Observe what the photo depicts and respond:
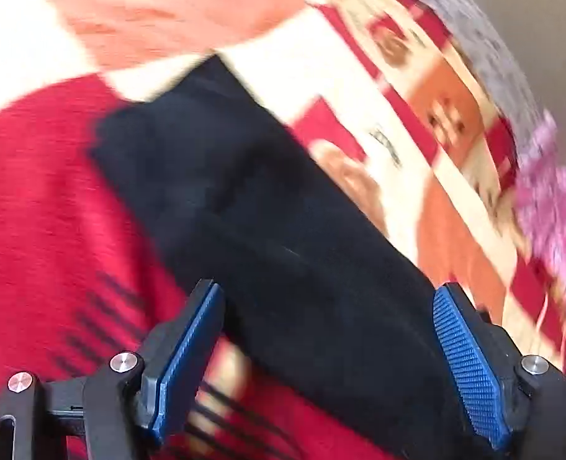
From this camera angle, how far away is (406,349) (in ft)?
0.63

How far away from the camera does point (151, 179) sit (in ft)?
0.48

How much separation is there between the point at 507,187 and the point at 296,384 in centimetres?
117.1

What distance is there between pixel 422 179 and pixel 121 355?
43.5 centimetres

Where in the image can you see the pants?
(272,225)

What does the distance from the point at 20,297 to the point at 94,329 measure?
2.6 cm

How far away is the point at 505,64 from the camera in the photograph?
3.280 ft

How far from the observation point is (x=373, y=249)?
0.23 m

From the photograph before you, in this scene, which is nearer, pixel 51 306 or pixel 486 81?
pixel 51 306

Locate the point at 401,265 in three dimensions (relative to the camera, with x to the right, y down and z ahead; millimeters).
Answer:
(80, 25, 250)

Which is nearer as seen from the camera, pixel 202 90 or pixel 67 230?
pixel 67 230

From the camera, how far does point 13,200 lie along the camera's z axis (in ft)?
0.35

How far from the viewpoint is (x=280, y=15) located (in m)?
0.37

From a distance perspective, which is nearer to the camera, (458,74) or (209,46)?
(209,46)

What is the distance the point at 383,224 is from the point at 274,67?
0.18m

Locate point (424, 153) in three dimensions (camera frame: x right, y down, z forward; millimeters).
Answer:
(185, -99, 468)

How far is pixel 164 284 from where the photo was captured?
0.14 m

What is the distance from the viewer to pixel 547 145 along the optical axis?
104.1 cm
